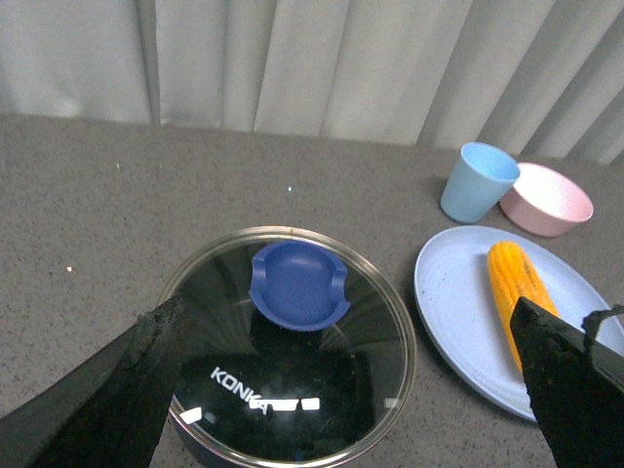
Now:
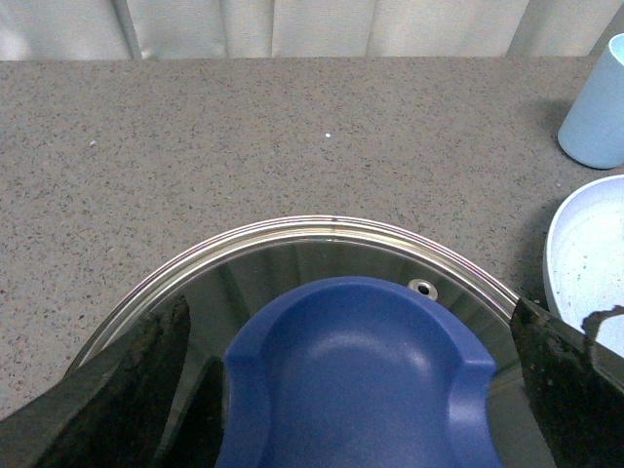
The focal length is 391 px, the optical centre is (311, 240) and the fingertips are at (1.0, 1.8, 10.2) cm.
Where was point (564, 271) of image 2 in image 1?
[430, 280]
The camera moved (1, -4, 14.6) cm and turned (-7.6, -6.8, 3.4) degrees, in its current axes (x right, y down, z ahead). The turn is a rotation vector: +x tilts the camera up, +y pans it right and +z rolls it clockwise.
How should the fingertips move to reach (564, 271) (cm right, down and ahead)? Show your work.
In image 1: (430, 280)
Lens distortion: small
Without the rotation = (430, 280) rotated by (7.6, 6.8, -3.4) degrees = (483, 220)
Disparity in x = 483 - 564 = -81 px
Pixels from centre = 483 - 311 = 172 px
Depth = (focal length * move right - pixels from centre * move ahead) / disparity = (391 * 1 - 172 * 14.6) / (-81) = (391 - 2511.2) / (-81) = -2120.2 / (-81) = 26.2 cm
Right of the camera = (x - centre x) * depth / focal length = (564 - 311) * 26.2 / 391 = 17.0 cm
Down from the camera = (y - centre y) * depth / focal length = (271 - 240) * 26.2 / 391 = 2.1 cm
Offset = (right, down, depth) - fingertips = (17.0, 2.1, 26.2) - (1.0, 1.8, 10.2) = (16.0, 0.3, 16.0) cm
Is that point where the fingertips would close? no
